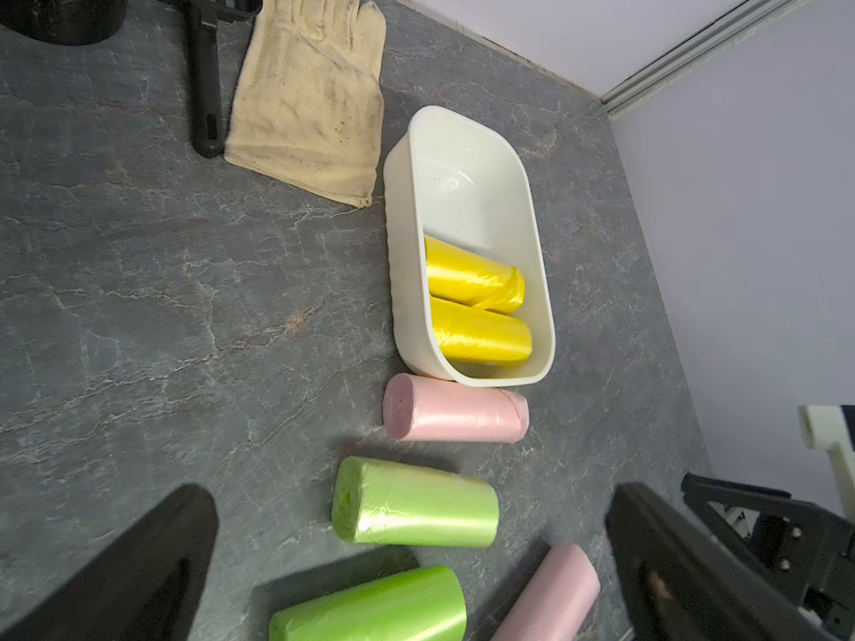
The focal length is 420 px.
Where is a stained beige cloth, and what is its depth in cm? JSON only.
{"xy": [305, 134], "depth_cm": 37.5}
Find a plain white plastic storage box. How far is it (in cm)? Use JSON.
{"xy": [459, 196], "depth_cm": 48.2}
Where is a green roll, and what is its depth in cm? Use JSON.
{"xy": [396, 503], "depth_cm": 29.1}
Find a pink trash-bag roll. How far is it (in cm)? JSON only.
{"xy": [429, 409], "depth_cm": 32.6}
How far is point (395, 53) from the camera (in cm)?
48.8
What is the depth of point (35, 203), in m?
0.251
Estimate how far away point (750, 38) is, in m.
0.694
